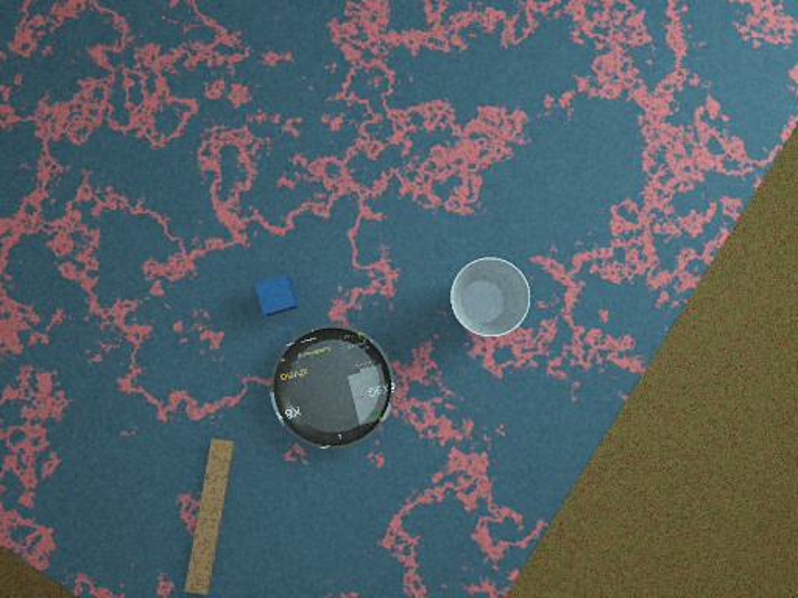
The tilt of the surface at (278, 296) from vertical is 90 degrees.
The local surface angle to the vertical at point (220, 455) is 90 degrees.
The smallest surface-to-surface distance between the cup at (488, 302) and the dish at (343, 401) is 0.090 metres.
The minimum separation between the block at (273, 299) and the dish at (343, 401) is 0.028 metres.
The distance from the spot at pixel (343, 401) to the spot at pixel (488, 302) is 0.195 metres.
